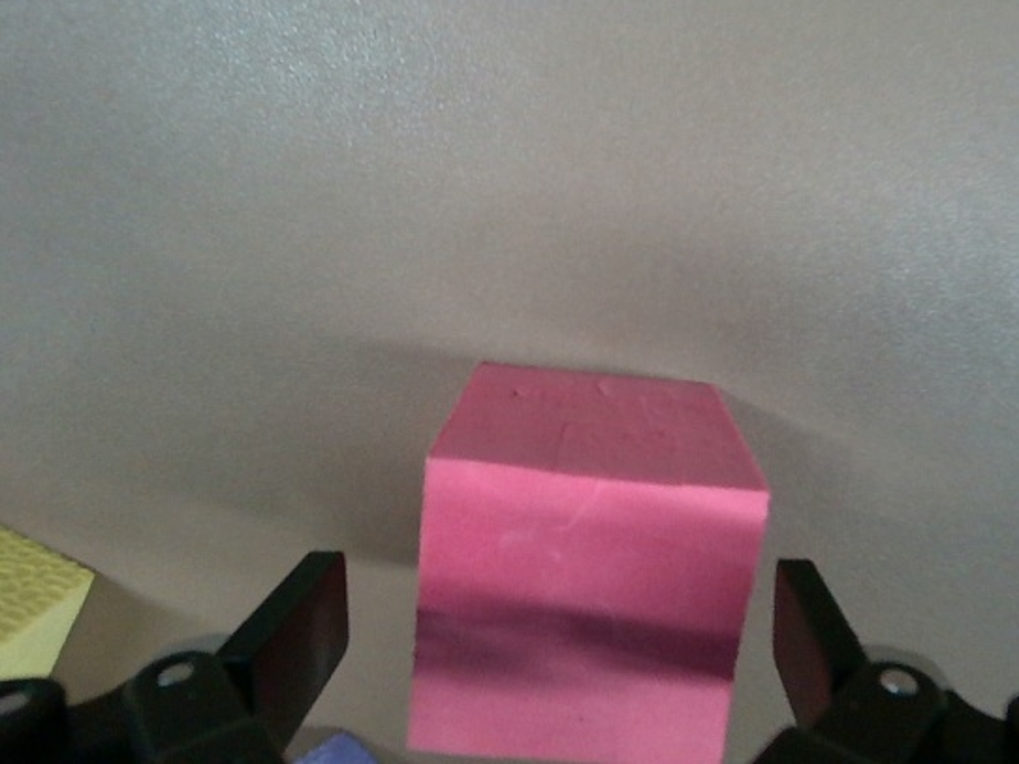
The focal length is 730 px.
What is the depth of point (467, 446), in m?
0.132
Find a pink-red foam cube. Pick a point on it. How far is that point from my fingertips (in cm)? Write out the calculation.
Where the fingertips would meet: at (561, 596), depth: about 16.4 cm
Pink-red foam cube: at (587, 588), depth: about 13.0 cm
Ahead = object depth - fingertip depth = 13.0 - 16.4 = -3.4 cm
Right of the fingertips: about 0.7 cm
Down from the fingertips: about -1.4 cm
Straight-line distance = sqrt(ahead^2 + right^2 + down^2) = sqrt((-3.4)^2 + 0.7^2 + (-1.4)^2) = 3.7 cm
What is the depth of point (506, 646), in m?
0.132
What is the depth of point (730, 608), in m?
0.131
